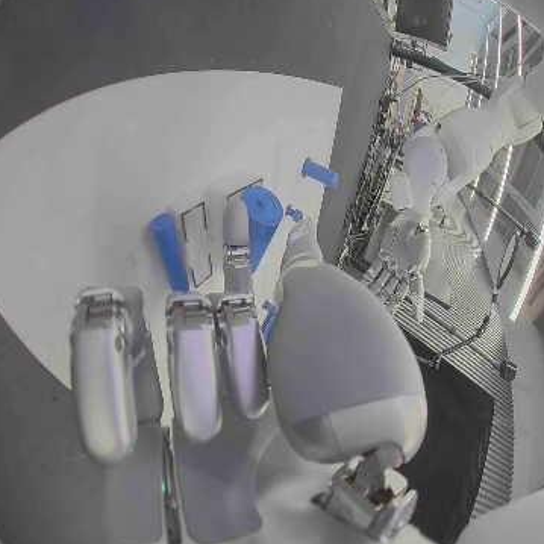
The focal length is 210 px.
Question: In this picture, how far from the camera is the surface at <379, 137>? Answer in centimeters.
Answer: 56.8cm

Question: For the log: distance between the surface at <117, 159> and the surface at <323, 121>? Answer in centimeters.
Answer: 25.8cm

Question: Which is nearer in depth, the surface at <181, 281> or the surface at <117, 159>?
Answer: the surface at <117, 159>

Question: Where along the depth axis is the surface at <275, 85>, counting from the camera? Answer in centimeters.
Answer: 15.8cm

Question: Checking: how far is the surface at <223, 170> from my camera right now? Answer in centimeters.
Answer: 15.2cm

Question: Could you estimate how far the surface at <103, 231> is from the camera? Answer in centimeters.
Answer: 9.4cm

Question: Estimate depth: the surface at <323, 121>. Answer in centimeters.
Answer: 25.3cm

